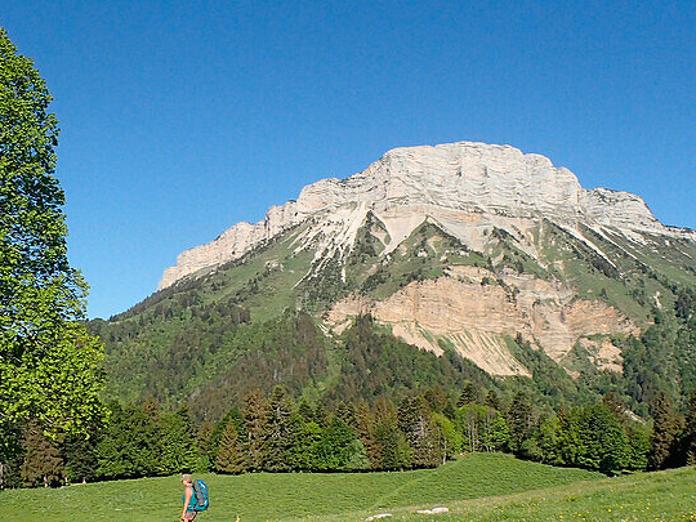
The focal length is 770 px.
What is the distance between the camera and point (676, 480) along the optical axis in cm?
3424

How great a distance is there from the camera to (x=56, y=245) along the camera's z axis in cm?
2556

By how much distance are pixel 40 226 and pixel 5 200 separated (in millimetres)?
1465

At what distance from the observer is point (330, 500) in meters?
77.4

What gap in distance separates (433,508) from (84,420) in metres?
14.1

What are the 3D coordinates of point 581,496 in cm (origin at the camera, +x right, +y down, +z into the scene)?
(838, 867, 3139)

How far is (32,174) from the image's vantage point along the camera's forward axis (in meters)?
25.2

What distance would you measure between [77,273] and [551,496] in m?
21.0

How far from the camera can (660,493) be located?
98.0 ft

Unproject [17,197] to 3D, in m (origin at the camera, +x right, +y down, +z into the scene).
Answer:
(-11.17, -2.12, 24.64)

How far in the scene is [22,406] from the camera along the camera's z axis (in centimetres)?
2302

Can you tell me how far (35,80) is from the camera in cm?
2595

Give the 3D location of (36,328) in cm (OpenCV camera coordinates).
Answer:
(-1006, 218, 2385)

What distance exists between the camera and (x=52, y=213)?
25.7 meters

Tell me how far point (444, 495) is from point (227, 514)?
96.0ft

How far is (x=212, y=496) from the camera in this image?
77.3 meters

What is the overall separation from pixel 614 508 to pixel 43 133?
72.2 feet
